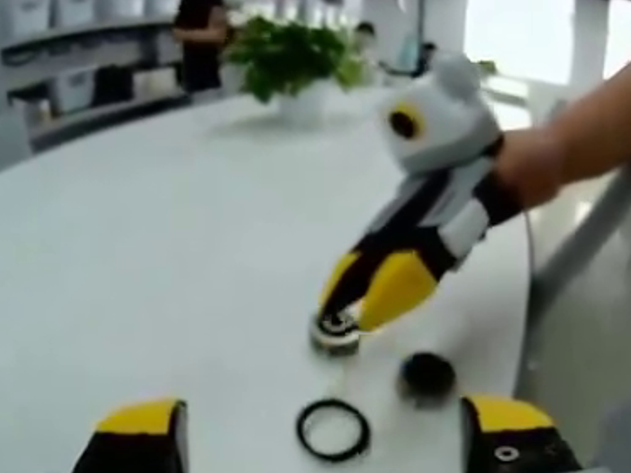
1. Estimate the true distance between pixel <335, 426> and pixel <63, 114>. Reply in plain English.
The direct distance between pixel <335, 426> and pixel <63, 114> works out to 2.393 m.
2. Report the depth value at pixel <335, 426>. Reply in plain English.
Measured from the camera, pixel <335, 426> is 0.213 m away.
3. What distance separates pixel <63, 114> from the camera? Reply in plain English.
Pixel <63, 114> has a depth from the camera of 1.756 m.
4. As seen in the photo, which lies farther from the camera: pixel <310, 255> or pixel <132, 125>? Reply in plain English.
Between pixel <310, 255> and pixel <132, 125>, the more distant from the lens is pixel <132, 125>.
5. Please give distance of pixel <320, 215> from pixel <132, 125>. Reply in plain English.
The actual distance between pixel <320, 215> and pixel <132, 125> is close to 0.911 m.
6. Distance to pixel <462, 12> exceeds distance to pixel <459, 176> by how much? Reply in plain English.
Subtracting the depth of pixel <459, 176> from that of pixel <462, 12> gives 3.730 m.
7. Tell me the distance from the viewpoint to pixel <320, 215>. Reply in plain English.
Pixel <320, 215> has a depth from the camera of 0.476 m.
